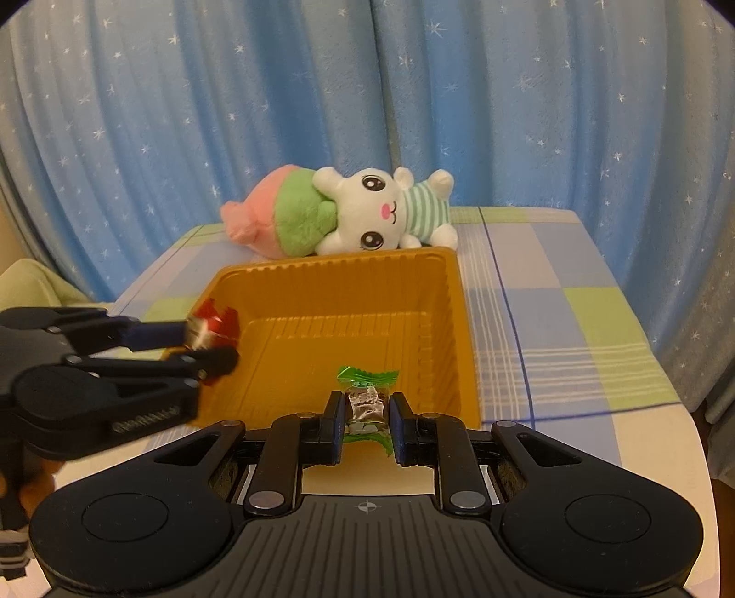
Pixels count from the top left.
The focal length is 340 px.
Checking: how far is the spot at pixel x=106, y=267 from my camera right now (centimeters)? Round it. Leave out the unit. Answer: 95
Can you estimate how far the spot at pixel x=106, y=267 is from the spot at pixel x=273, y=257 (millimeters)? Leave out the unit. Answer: 917
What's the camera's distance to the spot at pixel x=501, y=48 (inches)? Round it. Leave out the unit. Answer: 16
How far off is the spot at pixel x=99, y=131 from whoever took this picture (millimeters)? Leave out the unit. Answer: 581
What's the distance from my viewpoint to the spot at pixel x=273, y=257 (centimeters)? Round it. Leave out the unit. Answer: 47
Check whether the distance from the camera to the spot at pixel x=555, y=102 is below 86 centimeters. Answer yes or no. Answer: Yes
